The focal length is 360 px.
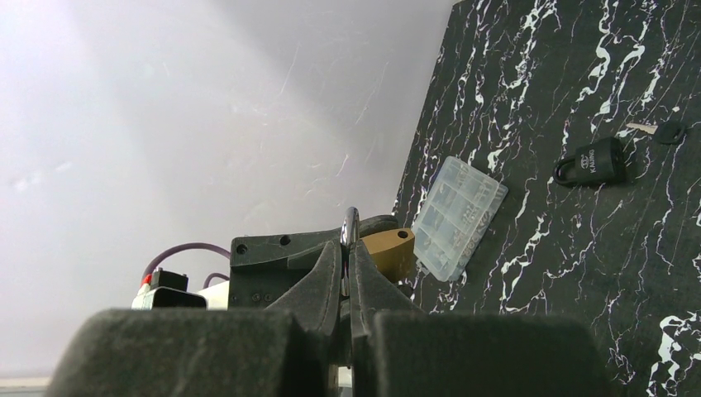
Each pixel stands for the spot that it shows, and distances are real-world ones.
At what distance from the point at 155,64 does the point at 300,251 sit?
59.6 centimetres

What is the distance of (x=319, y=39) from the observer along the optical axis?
753 mm

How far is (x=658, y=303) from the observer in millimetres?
397

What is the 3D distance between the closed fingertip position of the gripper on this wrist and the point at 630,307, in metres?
0.45

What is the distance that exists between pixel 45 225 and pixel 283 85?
51.0 cm

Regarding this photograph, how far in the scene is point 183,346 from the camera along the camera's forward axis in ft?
0.11

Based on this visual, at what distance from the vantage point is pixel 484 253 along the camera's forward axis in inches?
24.31

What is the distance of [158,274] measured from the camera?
235 mm

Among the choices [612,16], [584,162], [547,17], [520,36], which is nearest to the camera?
[584,162]

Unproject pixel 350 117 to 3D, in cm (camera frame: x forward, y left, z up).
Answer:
(82.5, 0.2, 19.4)

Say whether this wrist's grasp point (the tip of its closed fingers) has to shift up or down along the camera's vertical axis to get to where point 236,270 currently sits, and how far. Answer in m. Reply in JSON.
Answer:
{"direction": "down", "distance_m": 0.029}

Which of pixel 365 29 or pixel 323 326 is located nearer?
pixel 323 326

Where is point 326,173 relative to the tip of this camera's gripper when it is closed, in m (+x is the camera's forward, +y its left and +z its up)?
(0.685, 0.048, 0.085)

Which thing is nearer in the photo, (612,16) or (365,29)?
(612,16)

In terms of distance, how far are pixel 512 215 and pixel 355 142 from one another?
397mm

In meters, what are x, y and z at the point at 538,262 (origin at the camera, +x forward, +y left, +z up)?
(0.530, -0.279, -0.090)

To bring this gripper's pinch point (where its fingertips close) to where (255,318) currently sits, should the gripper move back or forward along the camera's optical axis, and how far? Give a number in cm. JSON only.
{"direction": "back", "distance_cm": 11.5}

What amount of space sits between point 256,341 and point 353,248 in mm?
100

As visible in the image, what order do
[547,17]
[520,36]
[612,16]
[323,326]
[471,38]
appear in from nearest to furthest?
[323,326] < [612,16] < [547,17] < [520,36] < [471,38]

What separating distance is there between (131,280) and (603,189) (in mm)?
833

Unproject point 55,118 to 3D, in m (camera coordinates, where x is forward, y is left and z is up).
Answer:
(0.607, 0.506, 0.143)

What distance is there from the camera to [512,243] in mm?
574

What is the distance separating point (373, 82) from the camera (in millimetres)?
827

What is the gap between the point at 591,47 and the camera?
522 mm

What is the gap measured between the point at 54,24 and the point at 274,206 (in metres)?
0.49

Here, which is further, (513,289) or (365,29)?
(365,29)

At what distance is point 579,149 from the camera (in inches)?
19.14
